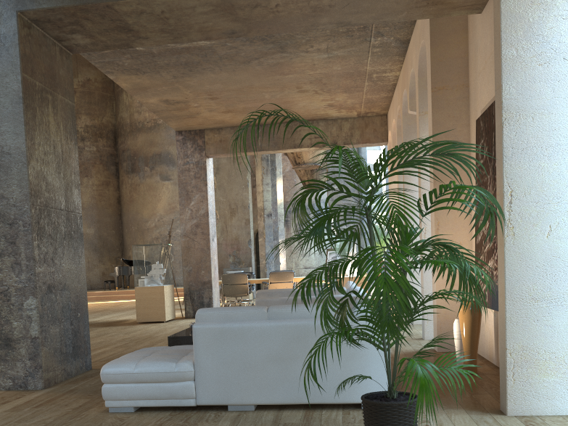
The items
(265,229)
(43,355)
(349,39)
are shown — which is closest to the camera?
(43,355)

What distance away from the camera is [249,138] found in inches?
521

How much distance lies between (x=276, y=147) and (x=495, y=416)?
972 centimetres

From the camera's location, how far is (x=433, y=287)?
7062mm

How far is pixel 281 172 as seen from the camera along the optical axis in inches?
953

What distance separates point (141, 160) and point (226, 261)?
9.29 m

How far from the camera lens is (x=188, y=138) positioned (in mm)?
13362

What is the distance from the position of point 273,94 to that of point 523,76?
7.26m

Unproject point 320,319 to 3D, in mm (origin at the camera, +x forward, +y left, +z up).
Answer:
(3440, -203, -577)

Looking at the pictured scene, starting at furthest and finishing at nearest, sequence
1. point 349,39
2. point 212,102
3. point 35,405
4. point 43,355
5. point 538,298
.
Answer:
point 212,102 → point 349,39 → point 43,355 → point 35,405 → point 538,298

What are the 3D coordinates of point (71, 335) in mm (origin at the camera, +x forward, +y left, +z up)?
(6072, 2090, -1190)

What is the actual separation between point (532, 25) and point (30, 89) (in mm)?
4054

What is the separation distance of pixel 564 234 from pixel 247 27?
365 cm

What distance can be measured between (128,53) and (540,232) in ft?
20.5

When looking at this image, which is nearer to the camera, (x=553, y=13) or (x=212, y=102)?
(x=553, y=13)

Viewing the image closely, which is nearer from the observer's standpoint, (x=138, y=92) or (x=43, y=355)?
(x=43, y=355)

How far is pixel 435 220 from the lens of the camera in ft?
22.7

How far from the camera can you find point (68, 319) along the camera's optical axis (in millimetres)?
6044

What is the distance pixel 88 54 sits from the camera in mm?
8595

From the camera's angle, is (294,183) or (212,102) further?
(294,183)

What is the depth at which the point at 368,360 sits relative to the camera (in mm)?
4228

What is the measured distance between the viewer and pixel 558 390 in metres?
3.91

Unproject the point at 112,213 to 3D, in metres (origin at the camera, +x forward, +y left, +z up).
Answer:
(28.61, 7.68, 0.01)
